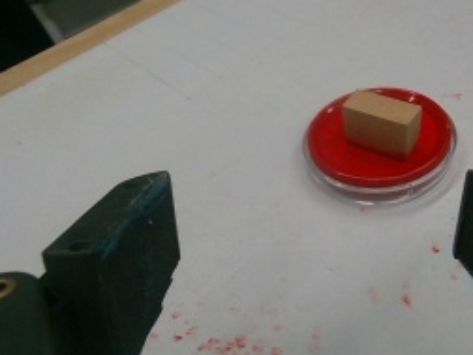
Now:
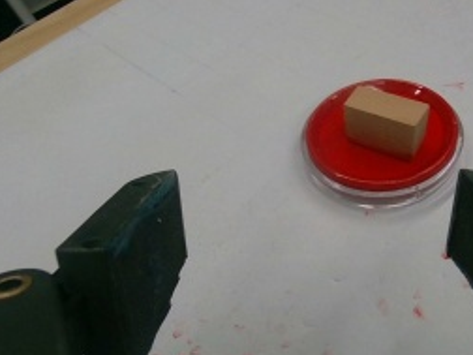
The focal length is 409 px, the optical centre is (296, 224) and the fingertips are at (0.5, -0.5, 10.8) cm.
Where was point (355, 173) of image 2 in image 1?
[352, 171]
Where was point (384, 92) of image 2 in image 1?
[380, 96]
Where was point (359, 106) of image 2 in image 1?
[355, 106]
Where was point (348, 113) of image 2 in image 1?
[345, 114]
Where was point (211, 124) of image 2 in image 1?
[219, 128]
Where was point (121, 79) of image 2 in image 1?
[140, 88]
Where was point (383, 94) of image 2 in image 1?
[379, 97]
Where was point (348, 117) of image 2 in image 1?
[345, 118]
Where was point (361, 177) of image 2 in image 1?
[357, 174]
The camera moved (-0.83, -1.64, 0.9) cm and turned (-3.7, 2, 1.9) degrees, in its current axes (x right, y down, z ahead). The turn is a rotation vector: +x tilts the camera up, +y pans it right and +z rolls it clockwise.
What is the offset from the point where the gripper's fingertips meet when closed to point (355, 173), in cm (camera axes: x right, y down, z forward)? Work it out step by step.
In image 1: (352, 171)
Lens distortion: small
With the camera's turn undone = (352, 171) rotated by (3.7, -2, -1.9) degrees = (336, 143)
Shift in y = 143 − 173 = -30 px
Pixels from centre = 143 − 224 = -81 px
Depth = (focal length × move down − pixels from centre × move ahead) ÷ shift = (409 × (-1.64) − (-81) × 0.9) ÷ (-30) = (-670.76 − (-72.9)) ÷ (-30) = -597.86 ÷ (-30) = 19.9 cm
Right of the camera = (x − centre x) × depth ÷ focal length = (355 − 296) × 19.9 ÷ 409 = 2.9 cm
Down from the camera = (y − centre y) × depth ÷ focal length = (173 − 224) × 19.9 ÷ 409 = -2.5 cm
Offset = (right, down, depth) − fingertips = (2.9, -2.5, 19.9) − (0.5, -0.5, 10.8) = (2.4, -2.0, 9.1) cm
Is that point where the fingertips would close? no
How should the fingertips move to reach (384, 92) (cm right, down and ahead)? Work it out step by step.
In image 1: (380, 96)
Lens distortion: small
With the camera's turn undone = (380, 96) rotated by (3.7, -2, -1.9) degrees = (362, 65)
Shift in y = 65 − 92 = -27 px
Pixels from centre = 65 − 224 = -159 px
Depth = (focal length × move down − pixels from centre × move ahead) ÷ shift = (409 × (-1.64) − (-159) × 0.9) ÷ (-27) = (-670.76 − (-143.1)) ÷ (-27) = -527.66 ÷ (-27) = 19.5 cm
Right of the camera = (x − centre x) × depth ÷ focal length = (384 − 296) × 19.5 ÷ 409 = 4.2 cm
Down from the camera = (y − centre y) × depth ÷ focal length = (92 − 224) × 19.5 ÷ 409 = -6.3 cm
Offset = (right, down, depth) − fingertips = (4.2, -6.3, 19.5) − (0.5, -0.5, 10.8) = (3.7, -5.8, 8.7) cm
Is that point where the fingertips would close? no
